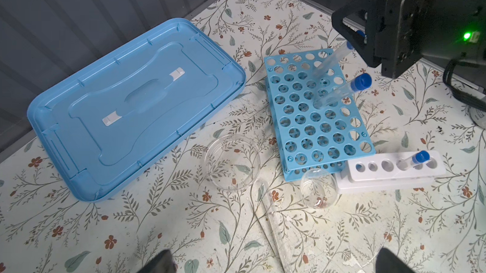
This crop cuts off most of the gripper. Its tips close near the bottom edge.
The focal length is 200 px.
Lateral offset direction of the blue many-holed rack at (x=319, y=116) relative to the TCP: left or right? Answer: right
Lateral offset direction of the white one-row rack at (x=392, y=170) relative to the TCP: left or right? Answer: right
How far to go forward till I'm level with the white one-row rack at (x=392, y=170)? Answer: Approx. 7.3 in.
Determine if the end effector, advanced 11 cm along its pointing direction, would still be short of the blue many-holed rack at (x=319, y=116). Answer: yep
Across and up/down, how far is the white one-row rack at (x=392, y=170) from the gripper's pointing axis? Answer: Right: 6.9 in, then down: 3.0 in.
